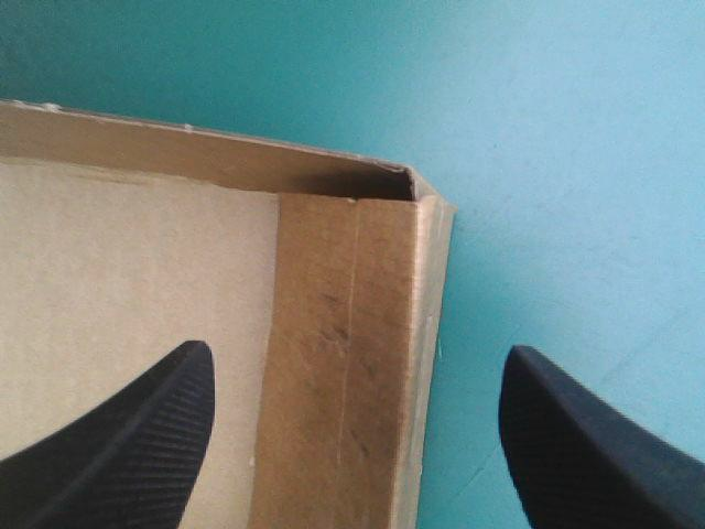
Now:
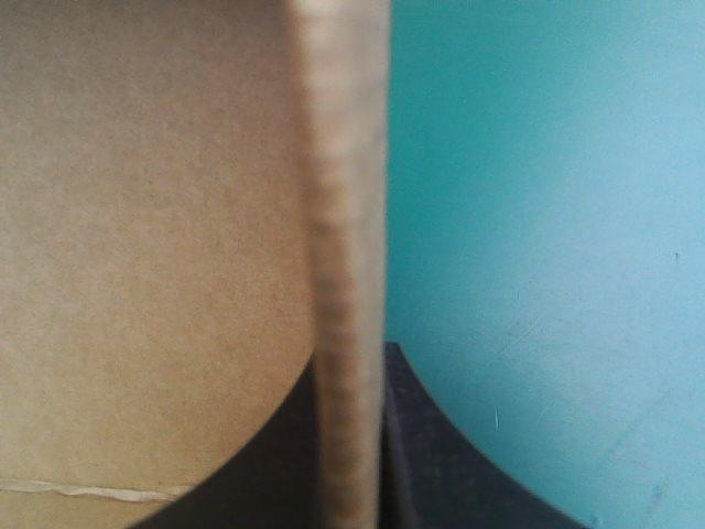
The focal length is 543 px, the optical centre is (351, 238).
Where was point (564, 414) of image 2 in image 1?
[540, 344]
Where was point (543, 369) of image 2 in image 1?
[514, 281]
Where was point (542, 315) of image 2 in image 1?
[517, 201]
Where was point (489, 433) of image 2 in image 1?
[435, 372]
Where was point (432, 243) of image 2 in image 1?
[351, 83]
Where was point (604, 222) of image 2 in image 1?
[622, 44]
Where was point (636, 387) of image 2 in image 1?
[644, 305]
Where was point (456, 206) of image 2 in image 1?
[389, 18]
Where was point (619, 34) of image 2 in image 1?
out of view
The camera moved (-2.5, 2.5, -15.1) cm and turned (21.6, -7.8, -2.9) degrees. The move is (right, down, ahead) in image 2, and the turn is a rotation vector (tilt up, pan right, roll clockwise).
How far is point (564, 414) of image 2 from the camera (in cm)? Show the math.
In image 1: (540, 344)
Lens distortion: small
With the camera's turn undone = (540, 344) rotated by (-21.6, 7.8, 2.9) degrees = (658, 618)
Shift in y = 618 - 414 = 204 px
Pixels from centre = 618 - 238 = 380 px
Depth = (focal length * move down - pixels from centre * move ahead) / shift = (543 * 2.5 - 380 * (-15.1)) / 204 = (1357.5 - (-5738)) / 204 = 7095.5 / 204 = 34.8 cm
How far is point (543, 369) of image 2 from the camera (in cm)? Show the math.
In image 1: (514, 281)
Lens distortion: small
With the camera's turn undone = (514, 281) rotated by (-21.6, 7.8, 2.9) degrees = (616, 526)
Shift in y = 526 - 369 = 157 px
Pixels from centre = 526 - 238 = 288 px
Depth = (focal length * move down - pixels from centre * move ahead) / shift = (543 * 2.5 - 288 * (-15.1)) / 157 = (1357.5 - (-4348.8)) / 157 = 5706.3 / 157 = 36.3 cm
